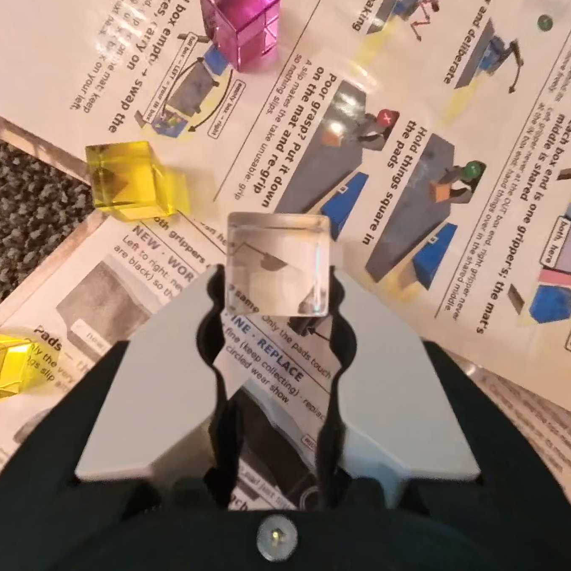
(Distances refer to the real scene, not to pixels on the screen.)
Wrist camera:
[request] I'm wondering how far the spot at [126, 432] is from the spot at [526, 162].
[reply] 8.5 in
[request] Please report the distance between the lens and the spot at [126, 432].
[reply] 2.6 in
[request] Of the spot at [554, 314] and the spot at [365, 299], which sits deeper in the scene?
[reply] The spot at [554, 314]
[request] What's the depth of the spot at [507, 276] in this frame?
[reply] 7.0 in
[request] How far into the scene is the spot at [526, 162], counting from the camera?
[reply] 7.2 in
